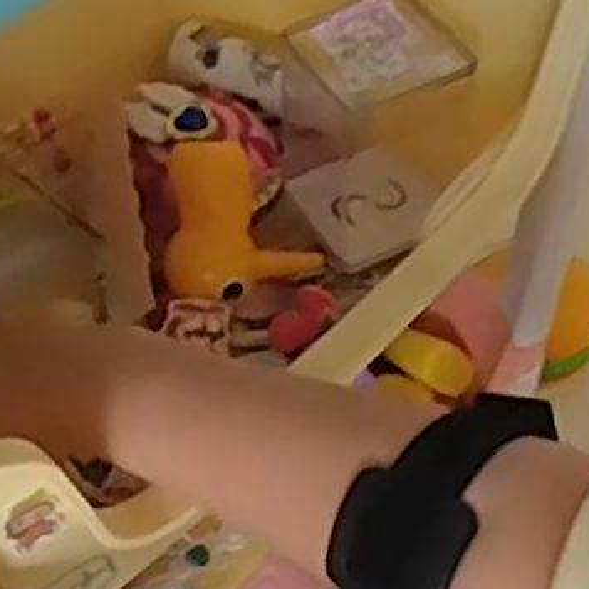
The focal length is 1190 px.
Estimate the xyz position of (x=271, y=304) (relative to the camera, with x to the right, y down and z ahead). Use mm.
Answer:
(-11, 5, 559)

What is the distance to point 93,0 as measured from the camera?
2.134 ft

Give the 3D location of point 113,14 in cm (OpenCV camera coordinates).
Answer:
(-9.9, -15.4, 65.2)

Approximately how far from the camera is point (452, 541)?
30.3cm

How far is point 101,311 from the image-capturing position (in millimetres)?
568

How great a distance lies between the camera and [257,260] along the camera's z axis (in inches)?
21.89

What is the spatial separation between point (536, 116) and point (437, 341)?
0.837ft

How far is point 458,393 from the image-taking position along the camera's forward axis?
71.3cm

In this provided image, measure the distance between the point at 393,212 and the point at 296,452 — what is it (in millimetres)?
261

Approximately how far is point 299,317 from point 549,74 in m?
0.148

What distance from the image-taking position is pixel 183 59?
2.045 feet

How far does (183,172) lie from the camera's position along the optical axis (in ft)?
1.792

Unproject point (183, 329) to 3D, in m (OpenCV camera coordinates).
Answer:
(-0.050, 0.016, 0.530)

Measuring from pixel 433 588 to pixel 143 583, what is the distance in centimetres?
37.0

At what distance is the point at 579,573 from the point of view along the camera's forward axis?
0.264 meters

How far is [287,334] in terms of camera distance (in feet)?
1.746
